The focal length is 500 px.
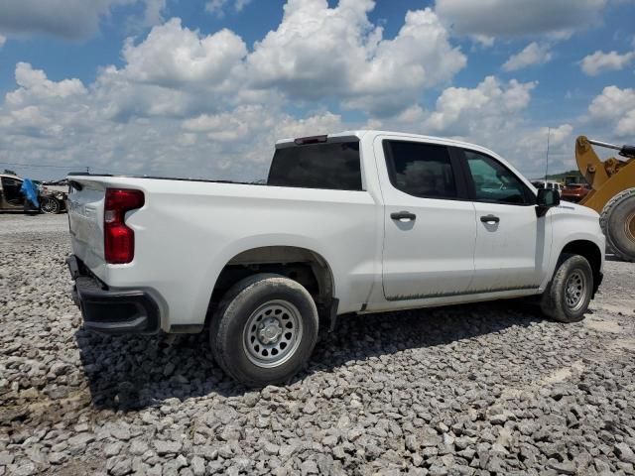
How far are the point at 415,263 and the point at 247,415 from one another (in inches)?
77.4

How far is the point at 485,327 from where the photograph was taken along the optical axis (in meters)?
5.64

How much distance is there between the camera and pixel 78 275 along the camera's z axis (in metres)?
4.06

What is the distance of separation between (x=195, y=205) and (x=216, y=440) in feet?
4.99

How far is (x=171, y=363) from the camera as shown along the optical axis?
4.11m

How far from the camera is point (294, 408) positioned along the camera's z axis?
3.59 meters

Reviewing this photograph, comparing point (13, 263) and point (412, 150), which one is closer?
point (412, 150)

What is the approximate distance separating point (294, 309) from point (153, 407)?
121 cm

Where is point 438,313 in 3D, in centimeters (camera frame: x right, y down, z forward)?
(144, 90, 593)

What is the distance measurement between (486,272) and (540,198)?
1.08 meters

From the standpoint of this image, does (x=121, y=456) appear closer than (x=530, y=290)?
Yes

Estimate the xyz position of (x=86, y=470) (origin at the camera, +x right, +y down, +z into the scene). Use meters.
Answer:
(-1.29, 1.30, 2.79)

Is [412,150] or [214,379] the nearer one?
[214,379]

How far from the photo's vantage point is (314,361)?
4418 mm

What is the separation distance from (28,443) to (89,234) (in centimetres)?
141

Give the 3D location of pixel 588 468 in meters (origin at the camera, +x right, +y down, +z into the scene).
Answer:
(1.60, 1.36, 2.94)

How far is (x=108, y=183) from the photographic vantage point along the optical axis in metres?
3.18

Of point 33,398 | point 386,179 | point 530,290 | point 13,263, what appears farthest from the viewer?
point 13,263

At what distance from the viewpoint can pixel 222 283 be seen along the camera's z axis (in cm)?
393

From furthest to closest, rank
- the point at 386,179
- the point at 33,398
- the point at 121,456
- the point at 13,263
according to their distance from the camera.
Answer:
the point at 13,263, the point at 386,179, the point at 33,398, the point at 121,456

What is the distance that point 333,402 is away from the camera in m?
3.71

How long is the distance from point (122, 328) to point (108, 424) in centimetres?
62

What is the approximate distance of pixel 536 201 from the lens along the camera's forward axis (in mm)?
5418
